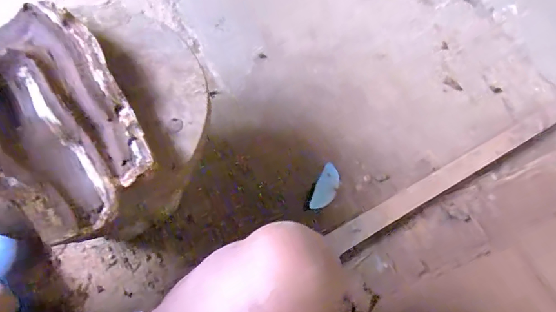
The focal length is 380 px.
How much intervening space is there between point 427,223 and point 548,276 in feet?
0.805

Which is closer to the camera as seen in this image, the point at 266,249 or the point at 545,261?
the point at 266,249

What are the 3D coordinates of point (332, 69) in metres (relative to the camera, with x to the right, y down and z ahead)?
(0.147, -0.232, 1.024)

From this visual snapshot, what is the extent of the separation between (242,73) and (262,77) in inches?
2.08

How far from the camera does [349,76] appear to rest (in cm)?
101.8

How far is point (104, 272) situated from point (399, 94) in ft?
2.648

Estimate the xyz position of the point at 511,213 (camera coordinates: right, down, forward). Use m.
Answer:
(0.515, 0.127, 0.837)

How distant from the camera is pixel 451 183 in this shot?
82.1cm

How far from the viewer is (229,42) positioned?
101.6 centimetres

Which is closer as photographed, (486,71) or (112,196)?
(112,196)

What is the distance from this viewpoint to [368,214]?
786 mm

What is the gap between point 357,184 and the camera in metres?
0.865

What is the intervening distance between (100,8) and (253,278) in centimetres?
105.4

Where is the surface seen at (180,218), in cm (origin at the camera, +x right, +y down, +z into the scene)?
(-20.1, 12.9, 78.6)

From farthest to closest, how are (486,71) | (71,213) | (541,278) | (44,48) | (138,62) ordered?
(486,71), (541,278), (138,62), (44,48), (71,213)

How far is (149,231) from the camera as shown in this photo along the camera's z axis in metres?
0.772

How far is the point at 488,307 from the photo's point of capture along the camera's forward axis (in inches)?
29.14

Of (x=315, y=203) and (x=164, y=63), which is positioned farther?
(x=315, y=203)

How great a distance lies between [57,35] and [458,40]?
3.283 feet

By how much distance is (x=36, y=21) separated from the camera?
22.34 inches

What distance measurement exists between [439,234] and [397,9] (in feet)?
2.194

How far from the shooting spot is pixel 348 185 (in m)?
0.863

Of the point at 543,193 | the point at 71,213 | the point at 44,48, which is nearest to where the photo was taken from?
the point at 71,213
